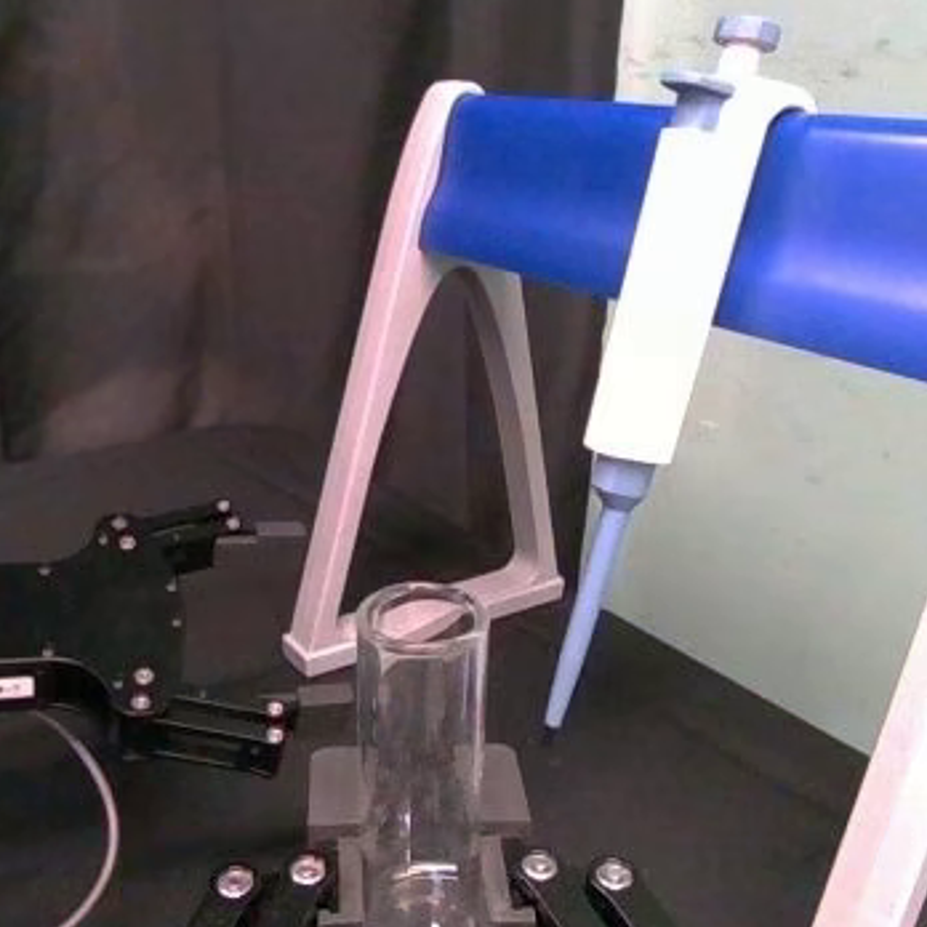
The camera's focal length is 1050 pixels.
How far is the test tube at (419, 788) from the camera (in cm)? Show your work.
True size ≈ 1.5 cm
Opposite edges: (366, 788), (478, 788)
Size in the image = 478 - 366 = 112 px
Distance = focal length * true size / size in the image = 1050 * 1.5 / 112 = 14.1 cm
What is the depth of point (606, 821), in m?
0.424
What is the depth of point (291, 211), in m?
0.803
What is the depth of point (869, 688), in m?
0.787
